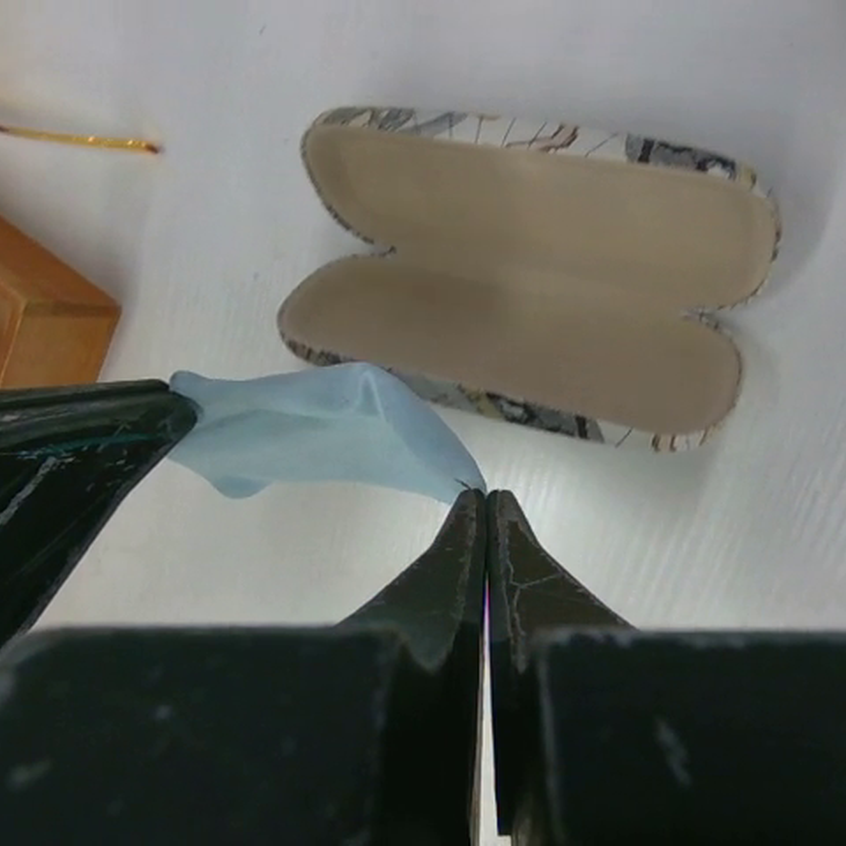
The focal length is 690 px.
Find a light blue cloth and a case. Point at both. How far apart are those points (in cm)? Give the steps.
Light blue cloth: at (346, 422), depth: about 18.4 cm
Case: at (550, 277), depth: about 25.0 cm
Gap in the image plane: about 8.0 cm
Depth gap = 25.0 - 18.4 = 6.6 cm
Distance = sqrt(gap in the image plane^2 + depth gap^2) = sqrt(8.0^2 + 6.6^2) = 10.4 cm
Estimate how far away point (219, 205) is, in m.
0.30
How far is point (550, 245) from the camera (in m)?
0.24
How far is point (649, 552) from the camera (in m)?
0.25
